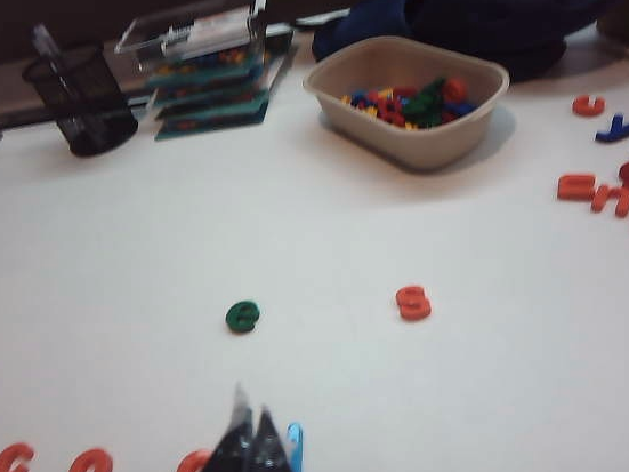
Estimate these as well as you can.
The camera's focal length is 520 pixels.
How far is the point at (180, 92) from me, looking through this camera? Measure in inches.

22.8 in

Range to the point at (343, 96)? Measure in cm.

52.2 cm

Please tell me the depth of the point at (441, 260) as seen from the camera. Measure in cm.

35.2 cm

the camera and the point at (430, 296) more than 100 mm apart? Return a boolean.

true

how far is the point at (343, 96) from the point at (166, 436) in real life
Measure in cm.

35.7 cm

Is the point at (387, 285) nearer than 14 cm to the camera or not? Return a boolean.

false

